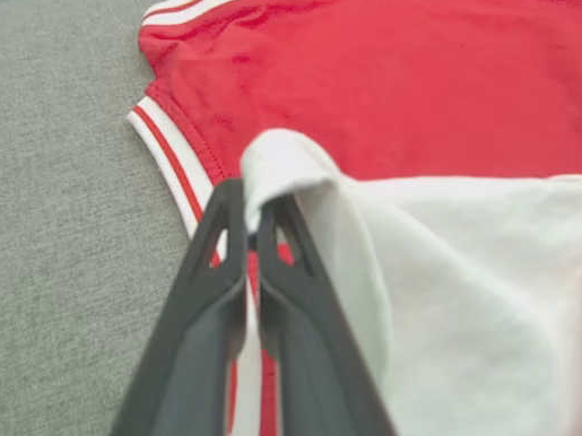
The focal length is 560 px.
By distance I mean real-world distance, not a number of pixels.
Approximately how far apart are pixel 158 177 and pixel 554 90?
168 millimetres

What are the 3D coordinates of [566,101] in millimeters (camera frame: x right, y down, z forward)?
(113, -49, 236)

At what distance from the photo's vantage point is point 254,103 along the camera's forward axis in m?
0.22

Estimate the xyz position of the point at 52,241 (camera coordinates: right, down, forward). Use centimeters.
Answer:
(-8.1, 0.8, 18.3)

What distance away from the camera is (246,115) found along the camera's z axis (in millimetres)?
210

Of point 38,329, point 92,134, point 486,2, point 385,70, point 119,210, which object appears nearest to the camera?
point 38,329

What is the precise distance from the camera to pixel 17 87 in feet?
0.76

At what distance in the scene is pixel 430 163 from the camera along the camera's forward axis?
207 millimetres

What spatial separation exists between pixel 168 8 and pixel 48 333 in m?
0.17

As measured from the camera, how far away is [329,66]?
23.8 cm

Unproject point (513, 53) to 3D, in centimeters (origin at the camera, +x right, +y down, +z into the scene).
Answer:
(10.0, -7.5, 25.3)

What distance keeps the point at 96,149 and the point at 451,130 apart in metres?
0.14

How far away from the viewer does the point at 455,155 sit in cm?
21.1

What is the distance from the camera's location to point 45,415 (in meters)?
0.15

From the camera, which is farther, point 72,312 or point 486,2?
point 486,2

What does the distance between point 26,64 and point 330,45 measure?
0.14 m

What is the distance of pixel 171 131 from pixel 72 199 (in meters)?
0.04

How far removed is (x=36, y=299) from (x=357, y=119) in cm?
13.4

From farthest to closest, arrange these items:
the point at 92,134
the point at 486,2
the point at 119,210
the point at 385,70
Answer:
1. the point at 486,2
2. the point at 385,70
3. the point at 92,134
4. the point at 119,210

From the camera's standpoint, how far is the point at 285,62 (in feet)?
0.78

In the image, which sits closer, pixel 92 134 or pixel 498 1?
pixel 92 134

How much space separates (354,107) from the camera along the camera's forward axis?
0.22m

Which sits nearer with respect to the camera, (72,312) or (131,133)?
(72,312)
